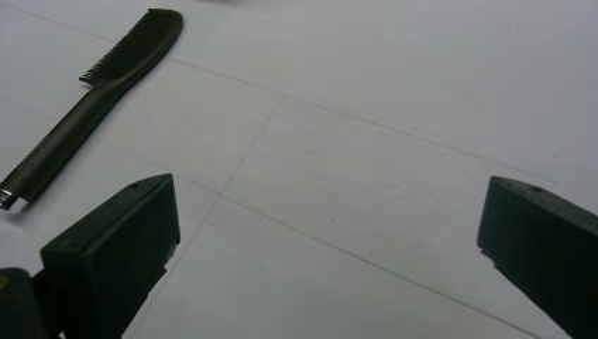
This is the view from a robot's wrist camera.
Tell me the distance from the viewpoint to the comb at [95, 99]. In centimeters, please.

Looks like 23.4 cm.

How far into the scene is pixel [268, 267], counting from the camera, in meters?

Pixel [268, 267] sits about 0.178 m away.

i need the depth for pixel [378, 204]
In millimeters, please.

About 190 mm.

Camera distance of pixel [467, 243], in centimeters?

About 17.4 cm.

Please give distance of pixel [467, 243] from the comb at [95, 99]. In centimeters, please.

The distance is about 27.7 cm.

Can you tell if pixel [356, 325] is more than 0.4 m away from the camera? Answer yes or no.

no

